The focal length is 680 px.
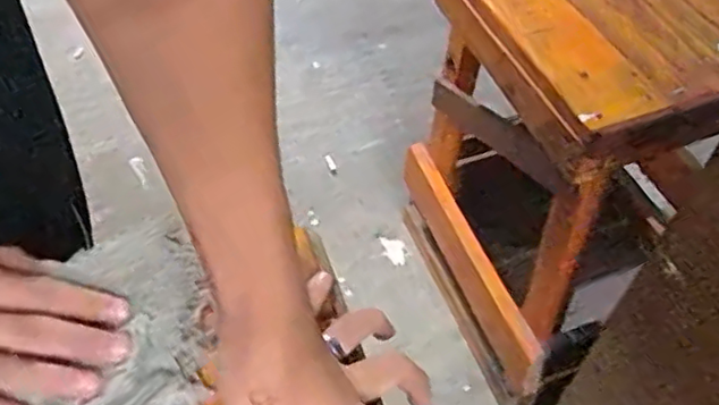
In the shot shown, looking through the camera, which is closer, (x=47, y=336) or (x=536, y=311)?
(x=47, y=336)

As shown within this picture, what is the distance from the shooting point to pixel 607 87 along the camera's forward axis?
534mm

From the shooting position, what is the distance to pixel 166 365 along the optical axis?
37.1 cm

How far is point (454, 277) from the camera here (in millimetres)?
888

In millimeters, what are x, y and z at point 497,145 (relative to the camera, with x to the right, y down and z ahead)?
(143, -59, 702)

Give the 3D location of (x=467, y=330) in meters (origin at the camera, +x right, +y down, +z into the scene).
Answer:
(0.141, 0.165, 0.899)

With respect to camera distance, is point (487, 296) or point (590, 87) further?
point (487, 296)

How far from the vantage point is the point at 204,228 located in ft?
0.915

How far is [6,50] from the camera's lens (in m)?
0.547

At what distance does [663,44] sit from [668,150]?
0.091 meters

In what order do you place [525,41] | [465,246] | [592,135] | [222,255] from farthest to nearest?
[465,246]
[525,41]
[592,135]
[222,255]

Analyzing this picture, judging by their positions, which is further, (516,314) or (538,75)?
(516,314)

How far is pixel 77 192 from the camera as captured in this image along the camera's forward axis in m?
0.692

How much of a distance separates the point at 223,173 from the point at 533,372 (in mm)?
568

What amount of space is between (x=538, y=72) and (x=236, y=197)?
36.3cm

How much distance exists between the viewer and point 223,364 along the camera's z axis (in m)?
0.315

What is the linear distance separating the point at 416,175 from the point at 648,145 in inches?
13.77

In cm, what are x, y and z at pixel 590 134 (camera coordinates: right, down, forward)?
(17.4, -5.2, 51.1)

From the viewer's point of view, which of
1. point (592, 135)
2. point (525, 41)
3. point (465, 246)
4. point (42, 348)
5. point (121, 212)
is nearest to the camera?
point (42, 348)

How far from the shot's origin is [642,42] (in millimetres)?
575

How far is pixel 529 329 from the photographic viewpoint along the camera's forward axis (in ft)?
2.475

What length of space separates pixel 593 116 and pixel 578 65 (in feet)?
0.231

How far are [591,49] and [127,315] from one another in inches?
16.70
